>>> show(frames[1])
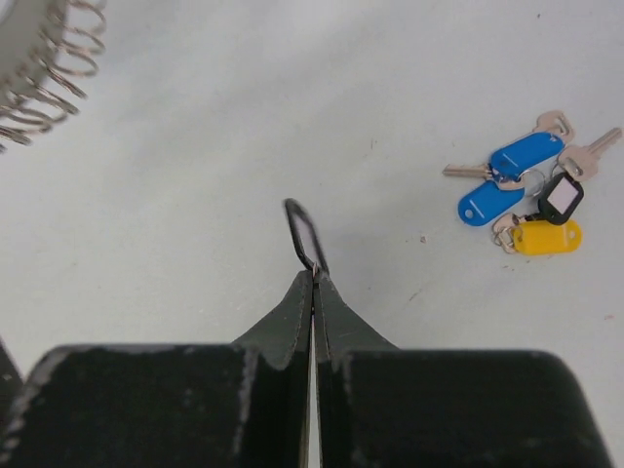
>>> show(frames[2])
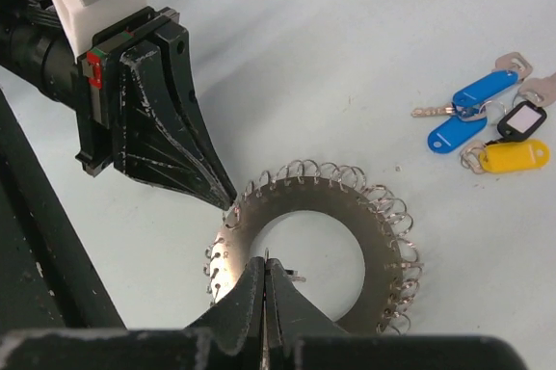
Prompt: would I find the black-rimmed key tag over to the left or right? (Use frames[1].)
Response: right

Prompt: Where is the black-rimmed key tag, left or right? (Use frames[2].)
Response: right

